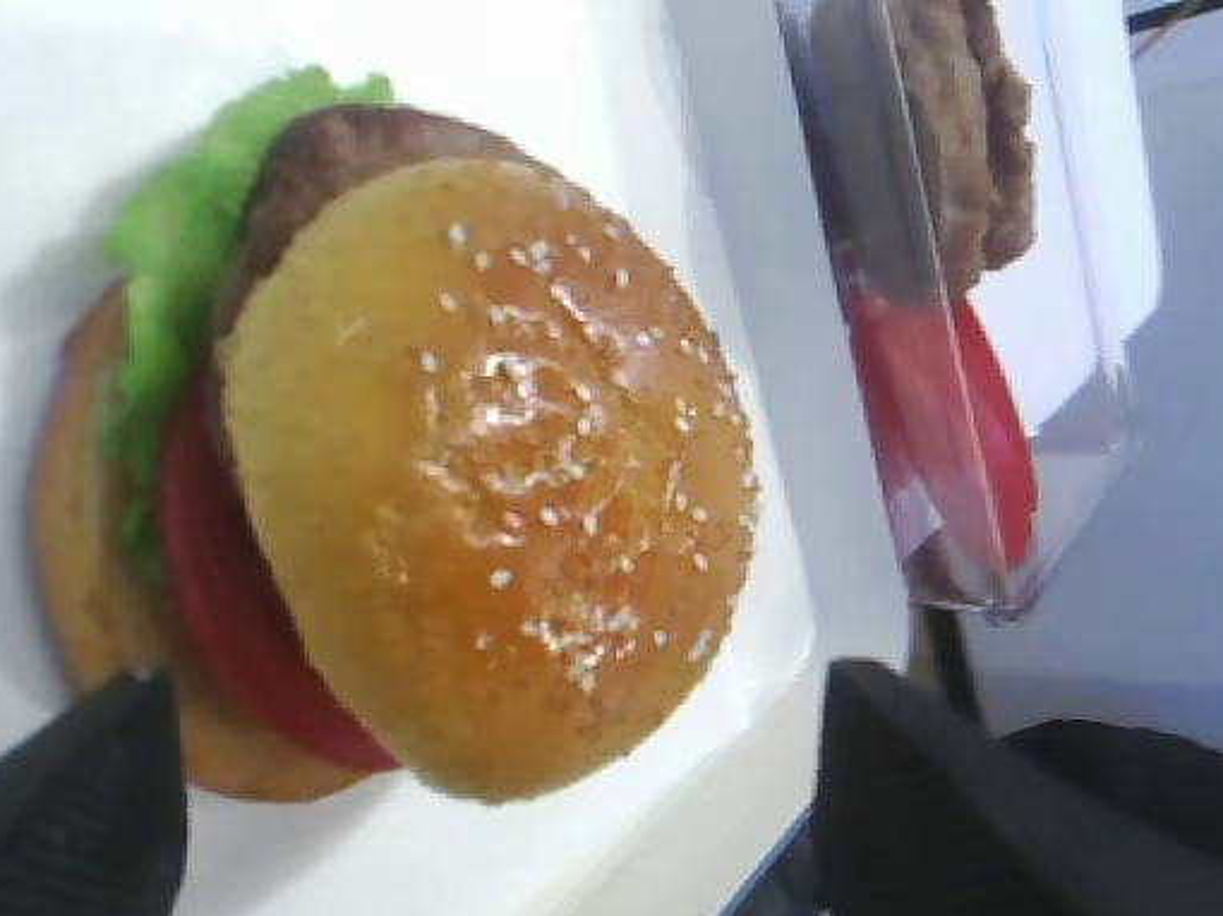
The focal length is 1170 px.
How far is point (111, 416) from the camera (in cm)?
16.0
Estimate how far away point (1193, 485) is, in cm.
151.8
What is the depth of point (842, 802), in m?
0.114
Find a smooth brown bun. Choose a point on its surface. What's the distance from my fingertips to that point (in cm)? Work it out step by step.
Where the fingertips would meet: pixel (499, 791), depth ≈ 12.1 cm
Smooth brown bun: pixel (490, 430), depth ≈ 13.8 cm
Ahead = object depth - fingertip depth = 13.8 - 12.1 = 1.7 cm
Right of the fingertips ≈ -0.1 cm
Down from the fingertips ≈ -3.9 cm
Straight-line distance = √(ahead² + right² + down²) = √(1.7² + (-0.1)² + (-3.9)²) = 4.3 cm
